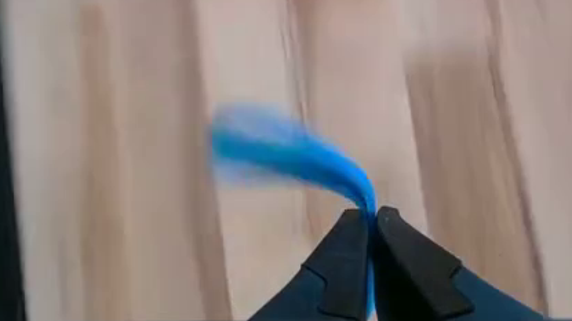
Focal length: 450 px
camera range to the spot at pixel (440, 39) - 0.178 m.
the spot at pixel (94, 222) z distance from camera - 0.205 m.
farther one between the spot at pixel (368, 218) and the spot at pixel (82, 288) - The spot at pixel (82, 288).
